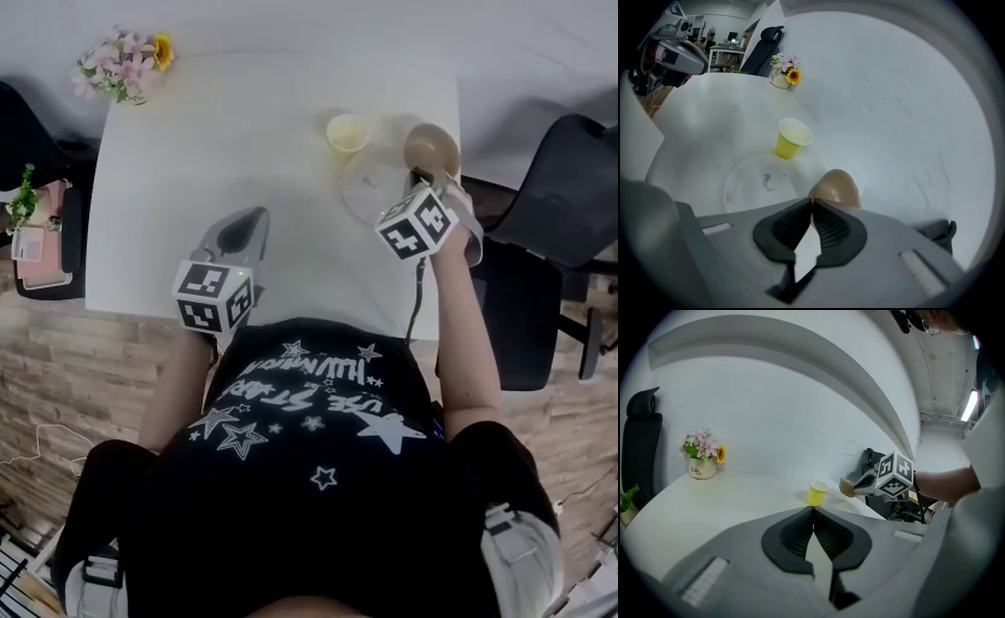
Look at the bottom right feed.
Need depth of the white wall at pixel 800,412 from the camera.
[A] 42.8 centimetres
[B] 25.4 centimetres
A
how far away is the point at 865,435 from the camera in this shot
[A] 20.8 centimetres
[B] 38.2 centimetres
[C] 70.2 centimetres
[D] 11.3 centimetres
C
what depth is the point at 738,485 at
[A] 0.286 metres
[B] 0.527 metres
A
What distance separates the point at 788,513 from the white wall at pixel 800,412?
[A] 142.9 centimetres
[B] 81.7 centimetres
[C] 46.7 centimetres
C
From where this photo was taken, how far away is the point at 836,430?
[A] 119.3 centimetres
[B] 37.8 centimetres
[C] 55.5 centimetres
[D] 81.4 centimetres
C
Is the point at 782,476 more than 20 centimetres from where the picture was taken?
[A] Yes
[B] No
A
